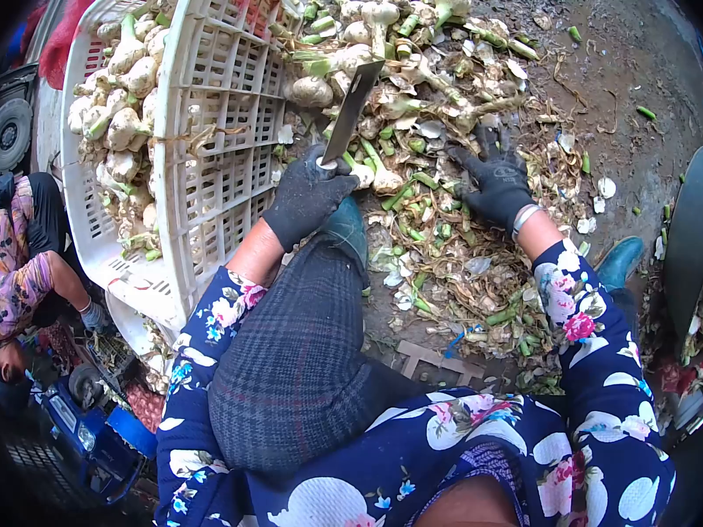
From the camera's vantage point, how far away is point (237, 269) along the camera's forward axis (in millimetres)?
268

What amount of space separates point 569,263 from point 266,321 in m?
0.332

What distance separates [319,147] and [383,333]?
1.491 ft

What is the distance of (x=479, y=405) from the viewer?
0.207m

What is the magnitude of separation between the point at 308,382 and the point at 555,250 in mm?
302

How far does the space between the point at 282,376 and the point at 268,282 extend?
14.0cm

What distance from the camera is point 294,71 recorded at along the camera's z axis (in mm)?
334

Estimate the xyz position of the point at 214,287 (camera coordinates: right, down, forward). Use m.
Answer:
(-0.150, 0.026, 0.269)

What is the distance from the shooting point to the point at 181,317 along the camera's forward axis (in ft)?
0.927

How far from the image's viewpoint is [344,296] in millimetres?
300

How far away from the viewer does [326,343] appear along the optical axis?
0.717 feet

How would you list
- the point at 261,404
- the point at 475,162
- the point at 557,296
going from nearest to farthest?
the point at 261,404, the point at 557,296, the point at 475,162

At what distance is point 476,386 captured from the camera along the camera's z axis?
2.135 feet

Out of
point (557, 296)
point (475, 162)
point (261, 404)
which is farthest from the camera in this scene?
point (475, 162)

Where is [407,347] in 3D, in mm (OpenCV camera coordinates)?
(128, 195, 599)

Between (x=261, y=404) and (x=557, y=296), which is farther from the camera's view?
(x=557, y=296)

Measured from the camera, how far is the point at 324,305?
26.3 cm

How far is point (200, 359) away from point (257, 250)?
13.1 centimetres

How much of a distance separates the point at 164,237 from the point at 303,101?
278 mm

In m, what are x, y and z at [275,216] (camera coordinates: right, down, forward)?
(-0.081, -0.050, 0.276)

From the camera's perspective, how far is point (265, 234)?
274 mm

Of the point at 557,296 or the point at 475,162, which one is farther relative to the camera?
the point at 475,162
